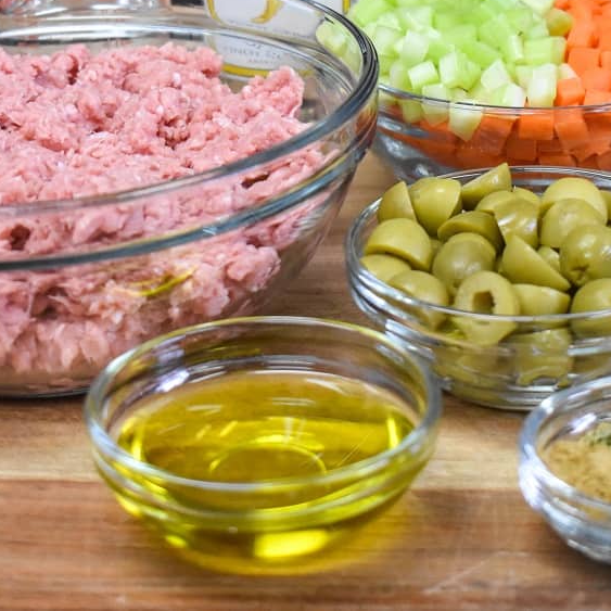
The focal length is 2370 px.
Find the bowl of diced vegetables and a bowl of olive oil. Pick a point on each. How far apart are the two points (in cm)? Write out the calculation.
Bowl of diced vegetables: at (548, 67), depth ≈ 68.1 cm
Bowl of olive oil: at (262, 436), depth ≈ 55.7 cm
Difference across the image ≈ 11.8 cm
Depth difference = 68.1 - 55.7 = 12.4 cm
Distance = √(difference across the image² + depth difference²) = √(11.8² + 12.4²) = 17.1 cm
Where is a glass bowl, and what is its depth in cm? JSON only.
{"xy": [539, 334], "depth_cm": 56.7}
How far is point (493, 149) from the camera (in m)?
0.676
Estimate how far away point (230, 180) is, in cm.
57.6
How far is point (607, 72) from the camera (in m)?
0.683
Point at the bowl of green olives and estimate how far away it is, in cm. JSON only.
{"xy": [532, 277], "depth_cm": 58.2}
